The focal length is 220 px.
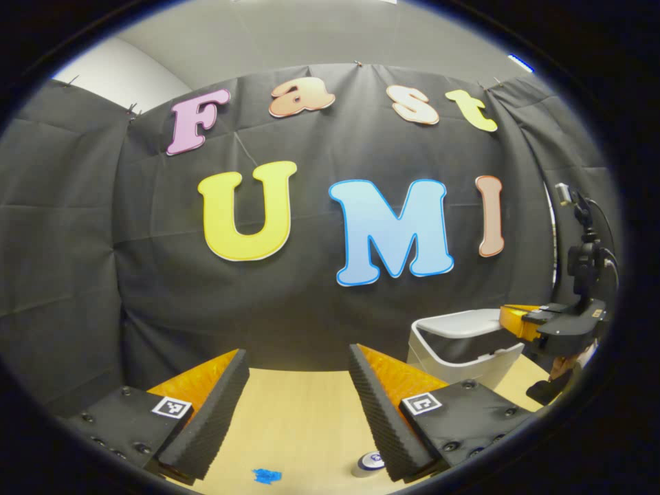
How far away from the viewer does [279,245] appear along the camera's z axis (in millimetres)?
644

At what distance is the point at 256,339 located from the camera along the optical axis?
2.158 feet

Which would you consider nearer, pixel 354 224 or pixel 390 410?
pixel 390 410

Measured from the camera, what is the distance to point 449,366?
10.87 inches

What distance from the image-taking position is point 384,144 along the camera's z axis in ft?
2.141

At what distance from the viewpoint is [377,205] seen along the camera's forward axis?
2.049 feet

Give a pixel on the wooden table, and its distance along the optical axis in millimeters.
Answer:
[296,412], 450 millimeters

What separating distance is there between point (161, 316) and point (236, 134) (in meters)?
0.872

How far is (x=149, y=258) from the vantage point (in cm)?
63.3

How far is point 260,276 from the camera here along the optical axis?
25.46 inches

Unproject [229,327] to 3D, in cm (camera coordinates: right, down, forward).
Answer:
(-33.7, 31.4, 64.9)

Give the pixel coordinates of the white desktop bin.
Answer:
[491, 369]

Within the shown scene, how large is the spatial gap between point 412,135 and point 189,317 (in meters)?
1.098

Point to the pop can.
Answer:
[367, 463]

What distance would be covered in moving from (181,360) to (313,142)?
1.103 meters

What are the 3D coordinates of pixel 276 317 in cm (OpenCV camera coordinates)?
(-16.4, 25.3, 65.0)

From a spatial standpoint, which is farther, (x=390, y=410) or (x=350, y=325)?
(x=350, y=325)

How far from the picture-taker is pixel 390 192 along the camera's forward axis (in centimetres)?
64.0

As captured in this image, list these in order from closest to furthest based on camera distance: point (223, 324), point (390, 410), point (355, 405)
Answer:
point (390, 410)
point (355, 405)
point (223, 324)

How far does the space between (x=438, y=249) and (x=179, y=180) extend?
0.959m
